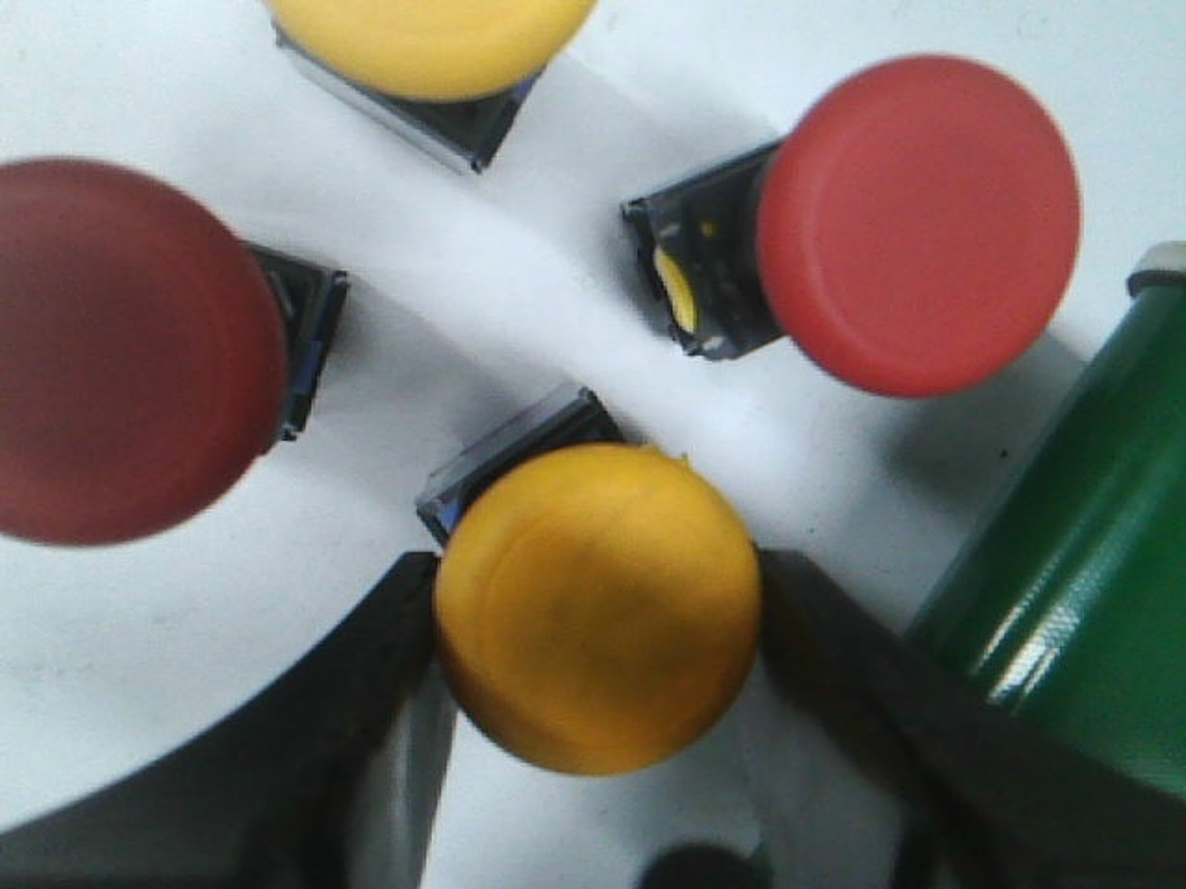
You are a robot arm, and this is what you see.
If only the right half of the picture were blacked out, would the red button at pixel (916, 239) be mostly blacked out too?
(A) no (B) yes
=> B
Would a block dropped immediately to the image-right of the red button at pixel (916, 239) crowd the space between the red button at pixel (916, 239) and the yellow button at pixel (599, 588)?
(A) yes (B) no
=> B
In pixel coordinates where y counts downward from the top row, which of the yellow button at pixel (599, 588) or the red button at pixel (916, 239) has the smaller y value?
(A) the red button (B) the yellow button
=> A
